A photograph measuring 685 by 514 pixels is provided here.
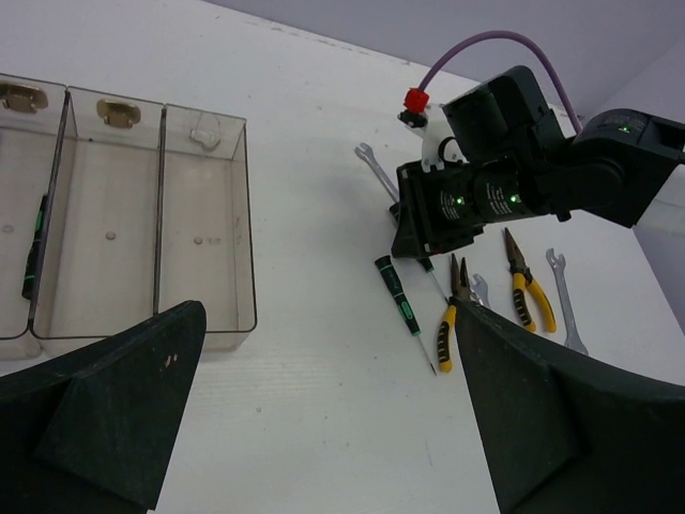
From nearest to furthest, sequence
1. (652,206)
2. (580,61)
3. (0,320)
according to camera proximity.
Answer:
(652,206)
(0,320)
(580,61)

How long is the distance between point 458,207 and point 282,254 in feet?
0.619

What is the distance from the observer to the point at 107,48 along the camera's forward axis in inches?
18.28

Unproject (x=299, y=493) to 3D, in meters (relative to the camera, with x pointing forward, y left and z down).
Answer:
(0.360, 0.040, 0.199)

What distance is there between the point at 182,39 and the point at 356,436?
509 millimetres

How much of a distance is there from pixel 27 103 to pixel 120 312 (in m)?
0.203

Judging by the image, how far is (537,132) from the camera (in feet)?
1.041

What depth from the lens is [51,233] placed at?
34.2cm

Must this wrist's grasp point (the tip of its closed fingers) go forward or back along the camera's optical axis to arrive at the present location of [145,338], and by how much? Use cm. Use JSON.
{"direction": "back", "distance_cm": 4.3}

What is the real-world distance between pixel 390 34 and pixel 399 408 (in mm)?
566

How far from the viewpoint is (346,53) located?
0.646m

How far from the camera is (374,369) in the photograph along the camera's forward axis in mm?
439

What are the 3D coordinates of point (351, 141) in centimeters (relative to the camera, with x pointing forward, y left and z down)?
(56.7, -0.8, -16.4)

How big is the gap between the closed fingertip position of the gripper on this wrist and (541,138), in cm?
25.6

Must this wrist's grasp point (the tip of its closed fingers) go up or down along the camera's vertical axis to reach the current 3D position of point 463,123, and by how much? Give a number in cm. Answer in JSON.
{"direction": "up", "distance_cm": 12.9}

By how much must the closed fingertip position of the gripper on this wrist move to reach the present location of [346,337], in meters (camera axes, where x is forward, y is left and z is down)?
(0.292, -0.007, 0.062)

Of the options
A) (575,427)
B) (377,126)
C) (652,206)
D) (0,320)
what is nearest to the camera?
(575,427)

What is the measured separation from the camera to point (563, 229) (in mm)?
691

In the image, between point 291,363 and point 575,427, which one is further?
point 291,363

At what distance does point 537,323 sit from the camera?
57.2 cm

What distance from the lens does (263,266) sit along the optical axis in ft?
1.428

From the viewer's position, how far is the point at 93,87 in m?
0.438

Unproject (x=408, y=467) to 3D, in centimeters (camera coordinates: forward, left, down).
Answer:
(41.0, -6.2, 20.2)

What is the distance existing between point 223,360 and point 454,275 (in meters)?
0.305

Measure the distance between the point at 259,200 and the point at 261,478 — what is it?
0.911ft

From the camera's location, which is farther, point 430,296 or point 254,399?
point 430,296

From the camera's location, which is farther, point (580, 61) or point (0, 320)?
point (580, 61)
